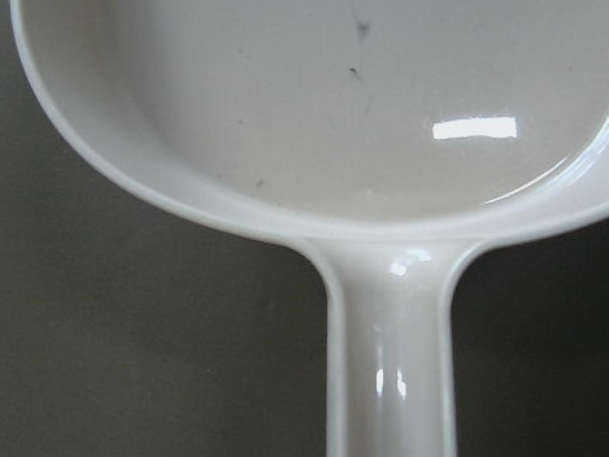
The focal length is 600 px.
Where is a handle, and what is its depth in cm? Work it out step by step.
Pixel: (392, 456)
Opposite edges: (329, 377), (452, 377)
Apparent span = 452 - 329 = 123 px
True span ~ 2.8 cm
Distance = focal length * true span / apparent span = 600 * 2.8 / 123 = 13.7 cm
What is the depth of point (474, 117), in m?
0.215
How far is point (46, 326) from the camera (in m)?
0.265
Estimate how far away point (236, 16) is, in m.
0.213
